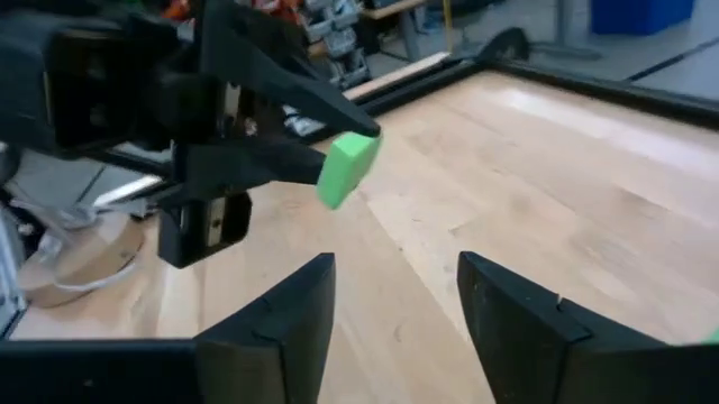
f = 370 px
* **real distance the eraser at pixel <348, 168> to point <233, 60>:** 7 cm
* **the eraser at pixel <348, 168> z distance from camera:** 13 cm
* **depth order point <207, 26> vs point <238, 92> - farther:** point <238, 92>
* **point <593, 37>–point <302, 370> distance:** 346 cm
* **greater camera distance (point <489, 26>, point <302, 370>):** point <489, 26>
* **more remote of point <636, 155> and point <593, 37>:** point <593, 37>
* **measured depth of point <233, 60>:** 15 cm
